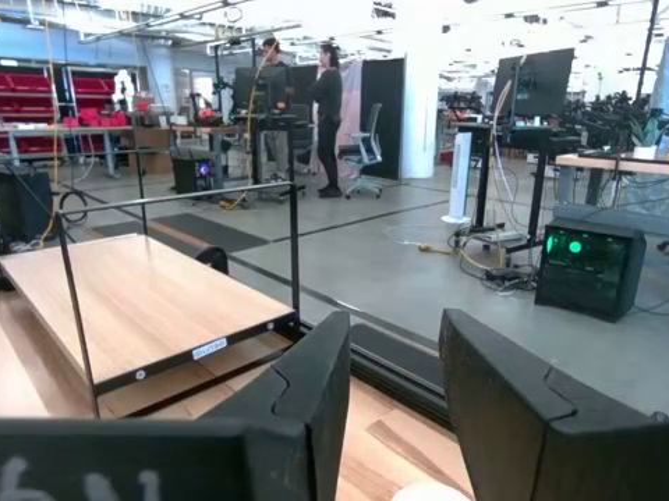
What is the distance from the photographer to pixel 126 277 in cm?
56.3

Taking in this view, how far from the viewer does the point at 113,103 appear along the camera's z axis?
478.6cm

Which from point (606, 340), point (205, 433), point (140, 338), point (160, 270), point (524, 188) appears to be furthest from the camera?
point (524, 188)

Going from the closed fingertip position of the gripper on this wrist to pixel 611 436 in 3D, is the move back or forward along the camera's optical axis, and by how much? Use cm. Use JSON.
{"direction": "back", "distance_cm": 6.4}

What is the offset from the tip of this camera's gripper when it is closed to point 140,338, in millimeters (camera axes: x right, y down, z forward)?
(-193, 62, 313)

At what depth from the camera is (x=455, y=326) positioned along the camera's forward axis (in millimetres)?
92

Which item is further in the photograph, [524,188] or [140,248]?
[524,188]

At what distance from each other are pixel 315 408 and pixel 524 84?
3.192m

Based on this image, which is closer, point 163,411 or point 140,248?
point 163,411

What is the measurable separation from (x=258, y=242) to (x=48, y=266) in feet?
9.667

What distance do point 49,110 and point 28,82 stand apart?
0.285 metres

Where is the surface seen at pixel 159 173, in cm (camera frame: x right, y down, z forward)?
(-188.5, -83.6, 497.8)

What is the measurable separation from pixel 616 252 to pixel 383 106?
3.545 meters

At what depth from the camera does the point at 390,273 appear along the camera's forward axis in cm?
311.1

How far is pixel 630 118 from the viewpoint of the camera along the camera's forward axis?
2414 mm

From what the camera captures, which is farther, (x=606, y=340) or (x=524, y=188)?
(x=524, y=188)

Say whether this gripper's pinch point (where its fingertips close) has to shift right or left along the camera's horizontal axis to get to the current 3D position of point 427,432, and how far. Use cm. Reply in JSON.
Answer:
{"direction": "right", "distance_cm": 6.1}

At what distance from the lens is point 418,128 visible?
529.3 centimetres

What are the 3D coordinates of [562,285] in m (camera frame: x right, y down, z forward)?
(1.317, 0.205, 2.553)

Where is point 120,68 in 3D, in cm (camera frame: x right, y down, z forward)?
(-223.1, -190.0, 481.3)

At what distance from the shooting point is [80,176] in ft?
15.309

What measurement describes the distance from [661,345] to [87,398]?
2557 mm

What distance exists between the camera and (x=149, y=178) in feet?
16.061

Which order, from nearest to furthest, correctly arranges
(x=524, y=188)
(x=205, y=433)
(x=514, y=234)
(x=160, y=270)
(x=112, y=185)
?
(x=205, y=433) → (x=160, y=270) → (x=514, y=234) → (x=524, y=188) → (x=112, y=185)

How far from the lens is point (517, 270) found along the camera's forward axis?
302.5cm

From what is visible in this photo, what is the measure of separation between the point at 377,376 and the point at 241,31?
5287 mm

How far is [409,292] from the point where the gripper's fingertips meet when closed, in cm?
273.3
